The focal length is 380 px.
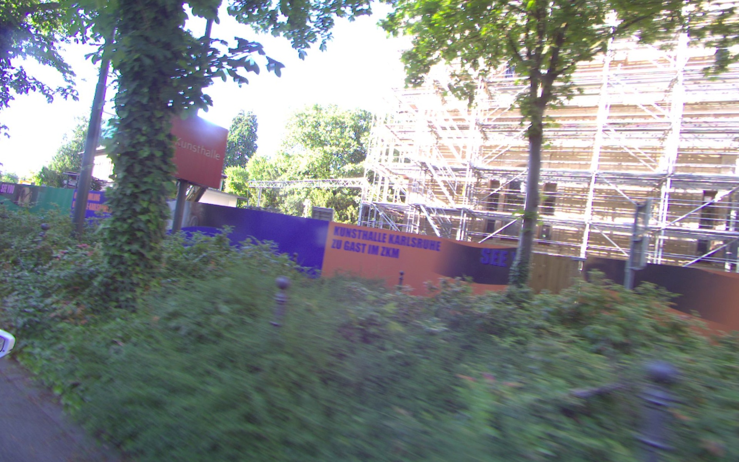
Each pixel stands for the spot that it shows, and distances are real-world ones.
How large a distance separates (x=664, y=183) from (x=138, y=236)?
18160 mm

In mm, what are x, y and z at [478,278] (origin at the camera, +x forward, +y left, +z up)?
(8820, -2489, -834)

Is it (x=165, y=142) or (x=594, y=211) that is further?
(x=594, y=211)

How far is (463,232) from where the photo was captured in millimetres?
17593

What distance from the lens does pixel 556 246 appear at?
18303 mm

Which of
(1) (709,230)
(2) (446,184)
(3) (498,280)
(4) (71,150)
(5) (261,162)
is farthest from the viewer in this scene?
(5) (261,162)

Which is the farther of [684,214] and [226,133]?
[684,214]

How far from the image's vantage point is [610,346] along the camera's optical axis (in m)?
4.31

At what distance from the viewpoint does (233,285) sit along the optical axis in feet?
17.5

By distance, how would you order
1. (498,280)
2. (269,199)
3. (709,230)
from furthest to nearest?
(269,199)
(709,230)
(498,280)

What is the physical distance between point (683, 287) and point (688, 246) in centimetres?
1199

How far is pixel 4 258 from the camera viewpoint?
5208 mm

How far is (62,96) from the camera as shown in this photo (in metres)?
10.6

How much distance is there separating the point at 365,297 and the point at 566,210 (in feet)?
50.2

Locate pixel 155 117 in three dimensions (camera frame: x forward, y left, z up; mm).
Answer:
(4050, 2297, 1275)

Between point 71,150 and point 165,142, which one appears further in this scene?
point 71,150

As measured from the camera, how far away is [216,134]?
879cm

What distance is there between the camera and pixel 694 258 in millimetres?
14559

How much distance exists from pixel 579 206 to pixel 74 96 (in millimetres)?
19891

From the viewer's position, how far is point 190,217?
10.6m

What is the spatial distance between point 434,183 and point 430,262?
12.8 metres

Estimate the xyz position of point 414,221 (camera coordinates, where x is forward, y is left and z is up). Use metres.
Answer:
(18.78, -2.15, 0.93)

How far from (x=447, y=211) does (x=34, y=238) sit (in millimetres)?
15629
